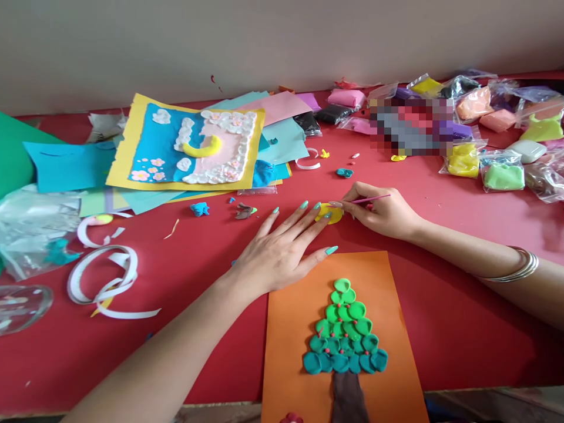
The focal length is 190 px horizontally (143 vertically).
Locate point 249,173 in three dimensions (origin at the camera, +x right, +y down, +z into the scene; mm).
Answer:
(-48, -80, 315)

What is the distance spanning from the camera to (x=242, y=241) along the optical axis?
27.3 cm

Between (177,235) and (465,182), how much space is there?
0.439 m

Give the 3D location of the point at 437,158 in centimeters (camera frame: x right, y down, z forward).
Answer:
(25.0, -11.4, 25.4)

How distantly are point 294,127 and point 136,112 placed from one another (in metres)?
0.248

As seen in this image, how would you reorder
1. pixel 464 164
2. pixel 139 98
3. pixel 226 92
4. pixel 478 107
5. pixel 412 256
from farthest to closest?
pixel 226 92
pixel 139 98
pixel 478 107
pixel 464 164
pixel 412 256

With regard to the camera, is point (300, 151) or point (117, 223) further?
point (117, 223)

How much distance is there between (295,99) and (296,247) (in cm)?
38.6

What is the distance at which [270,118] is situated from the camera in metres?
0.366

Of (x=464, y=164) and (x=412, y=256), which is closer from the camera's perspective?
(x=412, y=256)

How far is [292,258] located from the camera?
216 millimetres

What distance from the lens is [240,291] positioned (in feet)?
0.673

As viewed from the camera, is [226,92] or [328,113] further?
[226,92]

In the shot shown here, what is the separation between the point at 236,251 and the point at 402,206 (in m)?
0.220

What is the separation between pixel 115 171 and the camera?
354 mm

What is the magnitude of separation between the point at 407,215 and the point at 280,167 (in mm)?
225

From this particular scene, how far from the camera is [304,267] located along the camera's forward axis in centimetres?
21.5

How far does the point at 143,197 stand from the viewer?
1.194 ft

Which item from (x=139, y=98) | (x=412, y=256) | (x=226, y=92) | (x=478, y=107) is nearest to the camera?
(x=412, y=256)

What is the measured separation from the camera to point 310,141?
0.341 meters

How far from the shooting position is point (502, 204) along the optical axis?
0.200 meters

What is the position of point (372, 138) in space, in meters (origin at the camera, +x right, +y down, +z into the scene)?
(0.165, -0.177, 0.313)

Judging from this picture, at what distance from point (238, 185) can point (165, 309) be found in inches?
8.79
